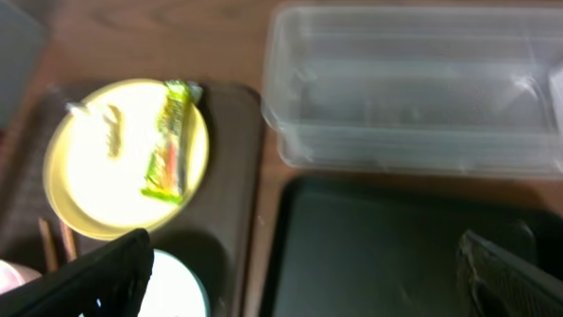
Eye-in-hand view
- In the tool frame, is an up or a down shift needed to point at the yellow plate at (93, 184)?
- down
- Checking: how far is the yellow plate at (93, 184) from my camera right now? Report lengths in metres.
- 0.352 metres
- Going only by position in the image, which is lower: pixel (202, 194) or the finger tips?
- the finger tips
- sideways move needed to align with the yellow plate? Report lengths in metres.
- 0.241 metres to the left
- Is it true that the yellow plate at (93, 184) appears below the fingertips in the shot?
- no
